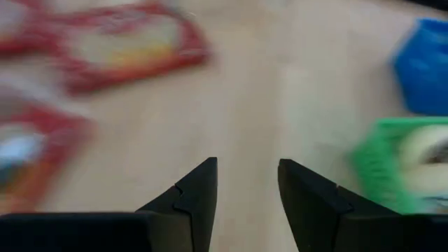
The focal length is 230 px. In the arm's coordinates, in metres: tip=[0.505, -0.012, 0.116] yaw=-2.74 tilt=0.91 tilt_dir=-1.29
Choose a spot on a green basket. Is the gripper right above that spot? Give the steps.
Green basket: at (402, 165)
Spot straight below the gripper: (218, 209)
Offset right in the picture ≈ 0.149 m
Offset up in the picture ≈ 0.031 m
Picture right, in the arm's axes = (cos(yaw), sin(yaw)) = (cos(-2.74), sin(-2.74)) = (-0.920, -0.391)
Picture up, in the arm's axes = (-sin(yaw), cos(yaw)) = (0.391, -0.920)
Move = offset right * picture right + offset up * picture up = 0.149 * (-0.920, -0.391) + 0.031 * (0.391, -0.920) = (-0.125, -0.087) m
Goal = tip + move = (0.505, -0.012) + (-0.125, -0.087) = (0.380, -0.099) m
Length of the move = sqrt((-0.125)^2 + (-0.087)^2) = 0.152 m
Lined up (within 0.02 m)? 0.152 >= 0.02, so no
